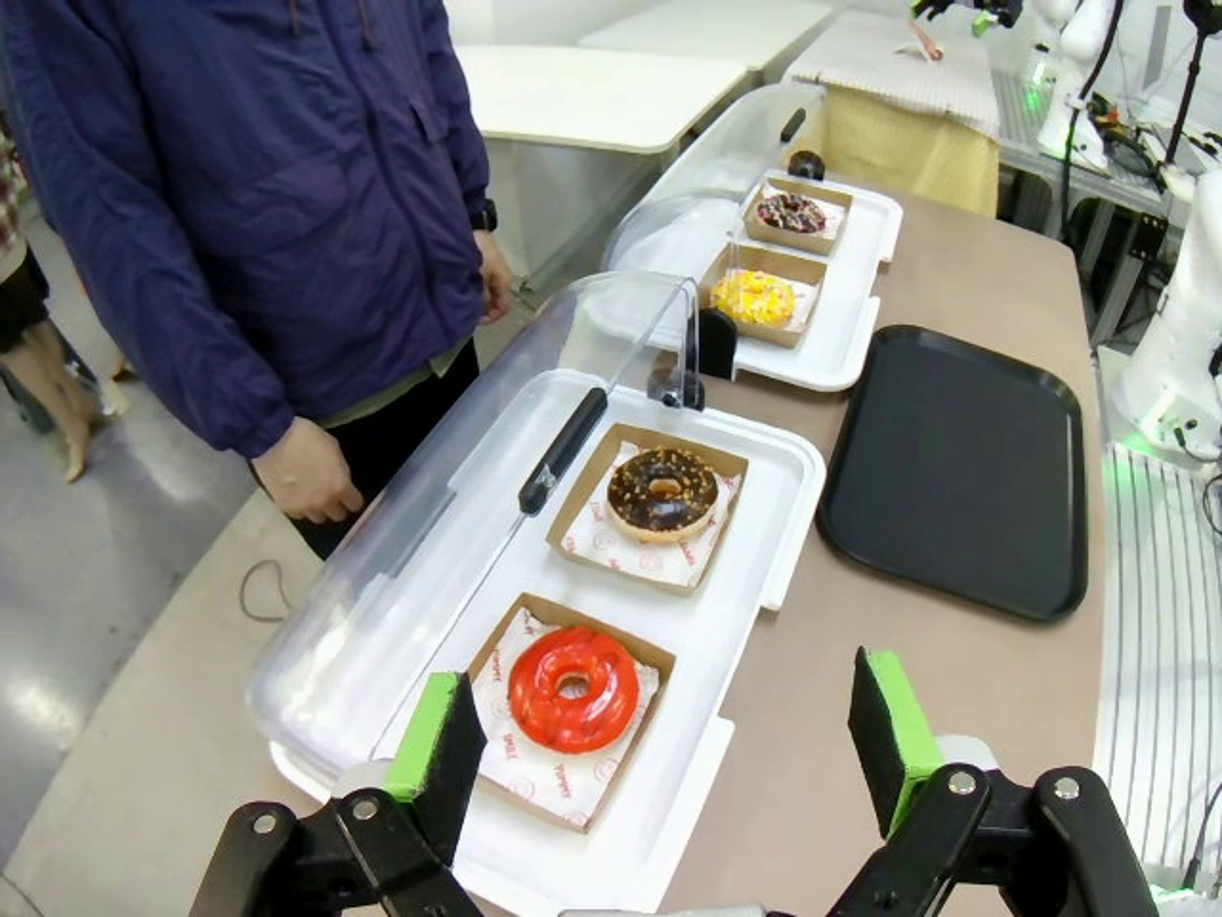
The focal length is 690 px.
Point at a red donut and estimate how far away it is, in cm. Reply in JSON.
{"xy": [583, 725], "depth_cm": 44.2}
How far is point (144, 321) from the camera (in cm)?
45.7
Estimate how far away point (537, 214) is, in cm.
222.3
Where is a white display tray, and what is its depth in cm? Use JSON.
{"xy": [520, 860], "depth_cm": 40.8}
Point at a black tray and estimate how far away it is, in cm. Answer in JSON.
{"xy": [957, 478], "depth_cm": 61.2}
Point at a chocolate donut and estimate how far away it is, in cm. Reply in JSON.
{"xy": [663, 491], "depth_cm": 58.3}
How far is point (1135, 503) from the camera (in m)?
0.72
